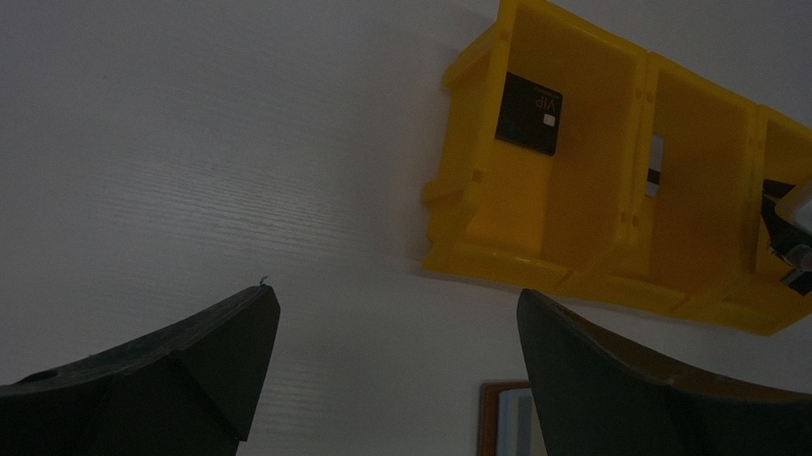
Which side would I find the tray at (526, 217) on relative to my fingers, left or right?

right

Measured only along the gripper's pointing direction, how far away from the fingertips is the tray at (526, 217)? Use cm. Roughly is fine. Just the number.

16

